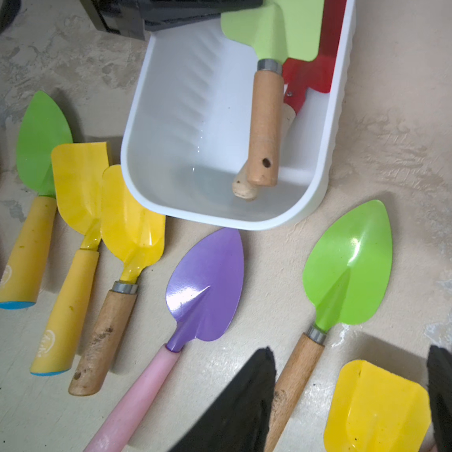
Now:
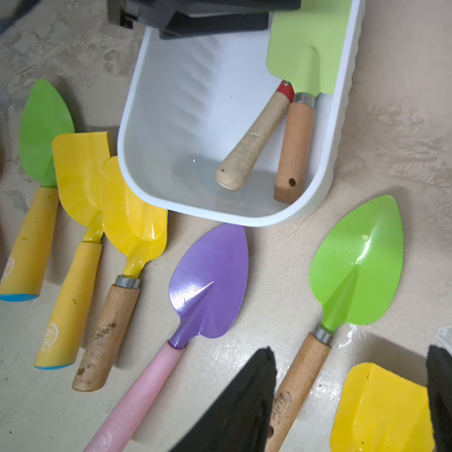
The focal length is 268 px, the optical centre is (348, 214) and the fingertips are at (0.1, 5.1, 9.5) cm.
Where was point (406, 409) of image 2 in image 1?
[397, 404]
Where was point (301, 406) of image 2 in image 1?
[295, 405]
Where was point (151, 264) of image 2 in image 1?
[148, 270]
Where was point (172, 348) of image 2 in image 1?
[168, 352]
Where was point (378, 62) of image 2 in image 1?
[366, 75]
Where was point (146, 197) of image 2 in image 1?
[146, 203]
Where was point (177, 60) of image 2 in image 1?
[177, 71]
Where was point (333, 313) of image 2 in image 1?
[326, 314]
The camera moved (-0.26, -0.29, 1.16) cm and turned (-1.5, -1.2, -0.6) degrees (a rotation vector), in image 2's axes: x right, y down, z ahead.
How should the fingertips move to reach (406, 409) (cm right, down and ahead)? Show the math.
In image 1: (397, 404)
Lens distortion: small
With the camera's turn undone = (397, 404) rotated by (1.5, 1.2, 0.6) degrees = (400, 395)
Shift in y = 395 − 409 = -14 px
Pixels from centre = 395 − 214 = 181 px
Depth = (focal length × move down − pixels from centre × move ahead) / shift = (268 × (-0.29) − 181 × 1.16) / (-14) = (-77.72 − 209.96) / (-14) = -287.68 / (-14) = 20.5 cm
Right of the camera ≈ 4.4 cm
Down from the camera ≈ 13.9 cm
From the fingertips = (right, down, depth) − fingertips = (4.4, 13.9, 20.5) − (0.1, 5.1, 9.5) = (4.3, 8.8, 11.0) cm
Between the fingers? no
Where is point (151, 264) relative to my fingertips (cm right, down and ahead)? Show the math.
In image 1: (148, 270)
Lens distortion: small
With the camera's turn undone = (148, 270) rotated by (1.5, 1.2, 0.6) degrees = (157, 260)
Shift in x = 157 − 151 = 6 px, too small to triangulate
Depth ≈ 26.0 cm
Right of the camera ≈ -19.2 cm
Down from the camera ≈ 4.6 cm
From the fingertips = (right, down, depth) − fingertips = (-19.2, 4.6, 26.0) − (0.1, 5.1, 9.5) = (-19.3, -0.5, 16.5) cm
Between the fingers? no
